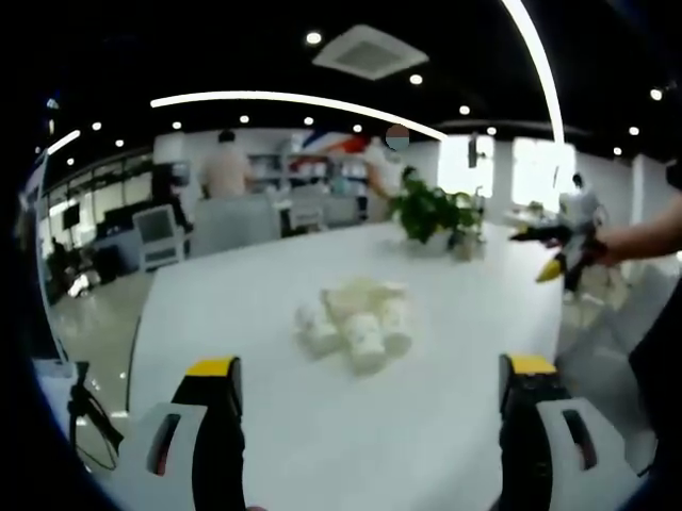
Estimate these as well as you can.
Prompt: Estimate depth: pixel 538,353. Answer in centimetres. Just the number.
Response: 33.5

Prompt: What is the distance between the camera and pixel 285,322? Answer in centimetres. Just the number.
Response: 46.9

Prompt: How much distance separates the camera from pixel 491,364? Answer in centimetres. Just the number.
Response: 33.7

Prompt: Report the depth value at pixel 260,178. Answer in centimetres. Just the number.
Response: 439.2

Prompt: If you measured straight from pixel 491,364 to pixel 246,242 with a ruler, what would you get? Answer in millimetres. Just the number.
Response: 1115

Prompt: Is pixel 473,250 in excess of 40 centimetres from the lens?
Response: Yes

